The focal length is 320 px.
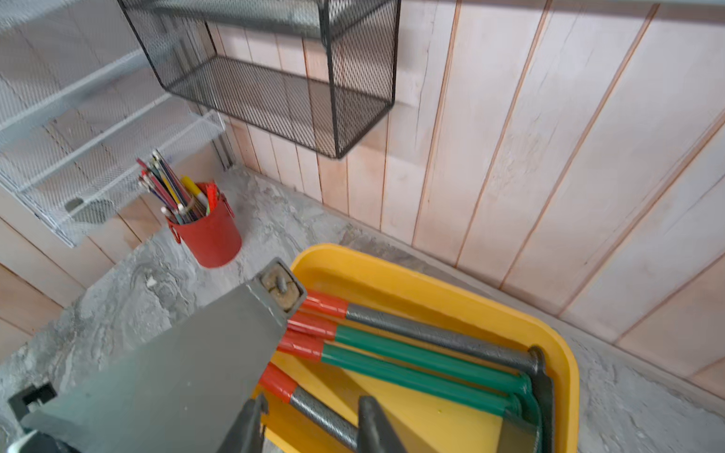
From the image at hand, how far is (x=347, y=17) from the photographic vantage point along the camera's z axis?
0.257m

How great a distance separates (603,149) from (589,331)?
0.259 metres

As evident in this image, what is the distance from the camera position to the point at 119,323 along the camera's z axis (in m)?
0.483

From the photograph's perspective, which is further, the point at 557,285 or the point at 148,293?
the point at 148,293

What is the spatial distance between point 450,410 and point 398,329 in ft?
0.363

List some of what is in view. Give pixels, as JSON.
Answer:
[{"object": "hoe blade", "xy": [171, 388]}]

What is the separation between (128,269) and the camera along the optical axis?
0.555 metres

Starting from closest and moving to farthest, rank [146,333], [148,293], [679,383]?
[679,383]
[146,333]
[148,293]

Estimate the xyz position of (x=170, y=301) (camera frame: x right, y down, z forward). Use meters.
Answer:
(-0.342, 0.124, 0.509)

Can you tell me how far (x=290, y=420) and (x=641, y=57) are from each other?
18.59 inches

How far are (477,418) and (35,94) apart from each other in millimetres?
693

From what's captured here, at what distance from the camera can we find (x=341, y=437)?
33.2cm

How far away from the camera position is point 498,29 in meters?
0.345

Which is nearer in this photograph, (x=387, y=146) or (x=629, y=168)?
(x=629, y=168)

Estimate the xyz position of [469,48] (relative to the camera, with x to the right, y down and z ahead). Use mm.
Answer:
(110, -178, 368)

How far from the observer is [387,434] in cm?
7.6

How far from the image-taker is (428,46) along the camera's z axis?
38.7 cm

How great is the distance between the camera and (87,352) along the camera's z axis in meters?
0.452
